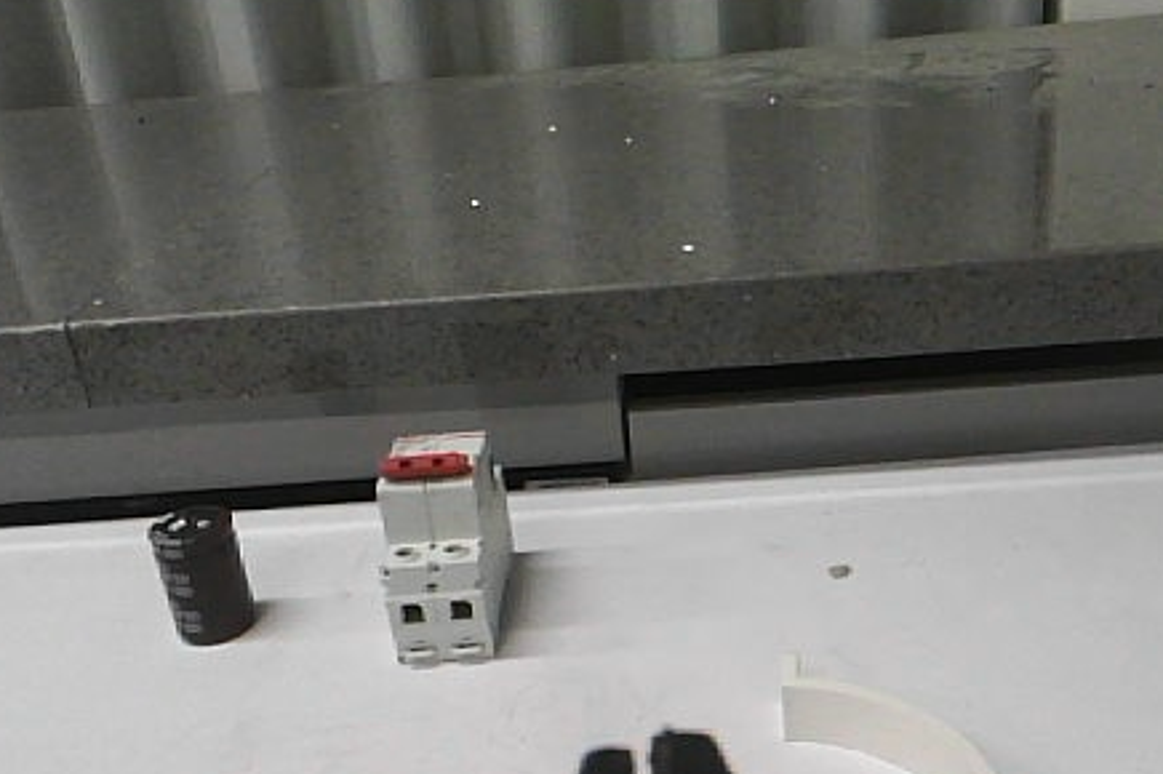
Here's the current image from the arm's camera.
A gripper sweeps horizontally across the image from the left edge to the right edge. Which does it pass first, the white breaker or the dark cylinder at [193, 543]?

the dark cylinder

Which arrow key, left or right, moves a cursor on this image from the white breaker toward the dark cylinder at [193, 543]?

left

